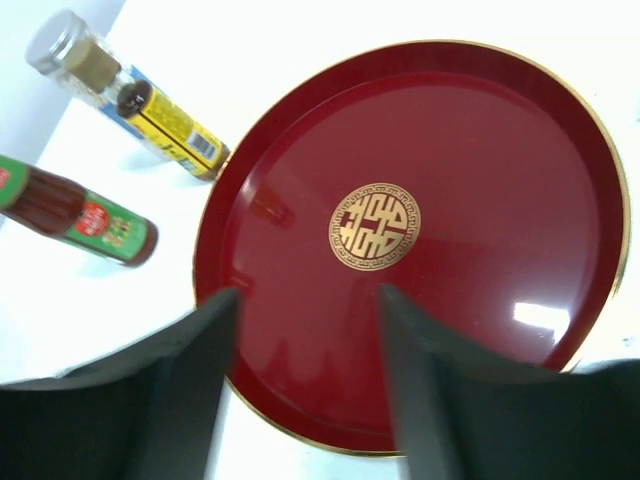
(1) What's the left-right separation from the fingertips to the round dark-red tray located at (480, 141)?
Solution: Roughly 11.9 centimetres to the right.
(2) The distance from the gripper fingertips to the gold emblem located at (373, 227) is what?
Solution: It's 15.3 centimetres.
